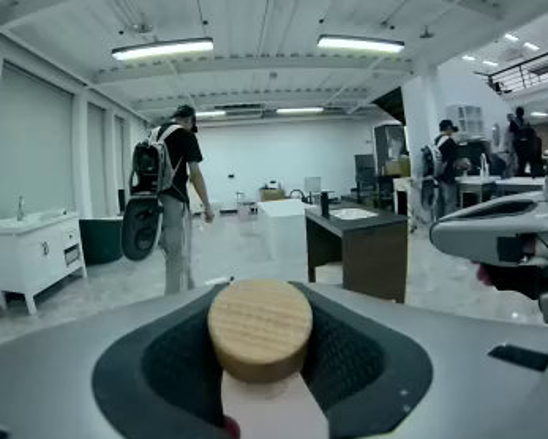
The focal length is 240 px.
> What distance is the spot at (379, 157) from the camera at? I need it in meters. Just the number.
5.37
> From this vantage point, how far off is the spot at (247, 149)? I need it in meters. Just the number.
5.28
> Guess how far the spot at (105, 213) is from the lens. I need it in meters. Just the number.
4.11
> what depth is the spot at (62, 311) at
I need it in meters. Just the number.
1.73
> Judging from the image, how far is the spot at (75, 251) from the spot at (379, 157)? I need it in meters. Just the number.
6.08
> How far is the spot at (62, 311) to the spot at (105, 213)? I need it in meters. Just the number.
2.94
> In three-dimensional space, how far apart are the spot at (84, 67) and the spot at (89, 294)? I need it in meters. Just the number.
3.24
